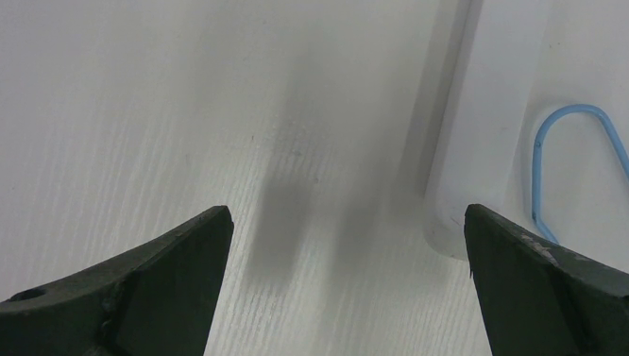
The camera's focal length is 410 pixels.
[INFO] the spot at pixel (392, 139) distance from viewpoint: 18 centimeters
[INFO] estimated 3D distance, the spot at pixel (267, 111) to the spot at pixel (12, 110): 12 centimeters
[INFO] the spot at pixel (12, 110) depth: 20 centimeters
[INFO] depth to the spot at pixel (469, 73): 16 centimeters
